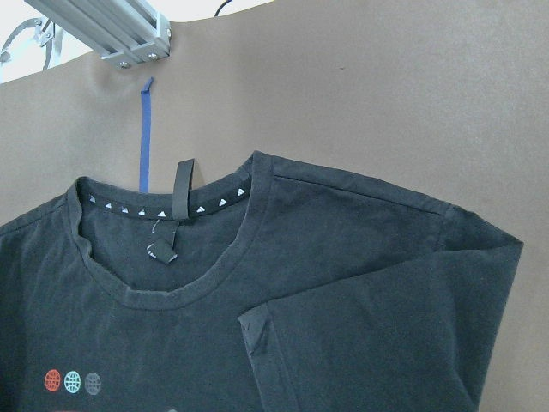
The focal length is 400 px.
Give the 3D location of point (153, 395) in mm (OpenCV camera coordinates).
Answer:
(-96, 150, 313)

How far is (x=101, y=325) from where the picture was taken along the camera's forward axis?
1.116 feet

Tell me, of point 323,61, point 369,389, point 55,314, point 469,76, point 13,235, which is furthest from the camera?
point 13,235

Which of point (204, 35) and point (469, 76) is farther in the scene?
point (204, 35)

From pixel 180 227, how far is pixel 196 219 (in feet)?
0.050

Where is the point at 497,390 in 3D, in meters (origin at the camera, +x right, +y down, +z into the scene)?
(0.132, 0.111, 0.235)

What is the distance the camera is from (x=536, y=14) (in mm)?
272

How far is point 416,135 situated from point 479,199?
6.2 centimetres

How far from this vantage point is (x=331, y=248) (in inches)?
11.26

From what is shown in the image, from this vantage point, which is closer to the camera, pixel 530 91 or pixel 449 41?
pixel 530 91

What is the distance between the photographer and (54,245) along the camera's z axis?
0.376m

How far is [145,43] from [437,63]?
0.247m

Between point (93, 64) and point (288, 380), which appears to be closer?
point (288, 380)

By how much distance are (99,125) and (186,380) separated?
0.832 feet

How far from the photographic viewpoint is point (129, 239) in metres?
0.347

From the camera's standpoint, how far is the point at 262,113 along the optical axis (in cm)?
33.2

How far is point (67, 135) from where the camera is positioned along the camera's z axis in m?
0.404

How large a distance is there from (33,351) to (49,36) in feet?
1.480

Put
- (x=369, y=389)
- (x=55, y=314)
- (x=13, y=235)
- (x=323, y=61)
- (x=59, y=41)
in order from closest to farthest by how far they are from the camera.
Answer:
(x=369, y=389) < (x=323, y=61) < (x=55, y=314) < (x=13, y=235) < (x=59, y=41)

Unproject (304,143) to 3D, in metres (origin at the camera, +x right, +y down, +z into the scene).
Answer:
(0.023, -0.048, 0.314)

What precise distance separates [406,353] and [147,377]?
0.660 ft

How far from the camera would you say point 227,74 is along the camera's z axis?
0.350 metres

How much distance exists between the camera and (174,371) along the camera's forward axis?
310 mm
